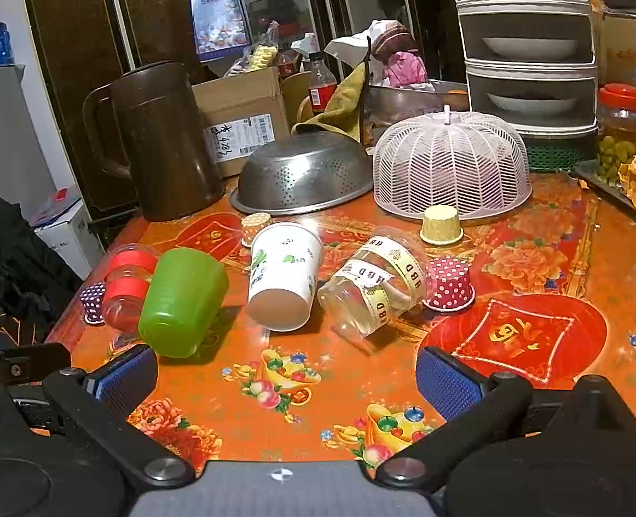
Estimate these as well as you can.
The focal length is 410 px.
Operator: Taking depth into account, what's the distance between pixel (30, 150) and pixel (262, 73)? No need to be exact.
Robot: 1325mm
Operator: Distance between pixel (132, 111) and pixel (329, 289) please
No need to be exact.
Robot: 452mm
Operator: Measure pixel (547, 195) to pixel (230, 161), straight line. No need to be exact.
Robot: 547mm
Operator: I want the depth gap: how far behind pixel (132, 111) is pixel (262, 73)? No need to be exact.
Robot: 127mm
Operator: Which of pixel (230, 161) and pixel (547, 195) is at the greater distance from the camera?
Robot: Pixel (230, 161)
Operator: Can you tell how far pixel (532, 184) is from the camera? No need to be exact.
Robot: 503mm
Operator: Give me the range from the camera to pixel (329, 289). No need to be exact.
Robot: 307mm
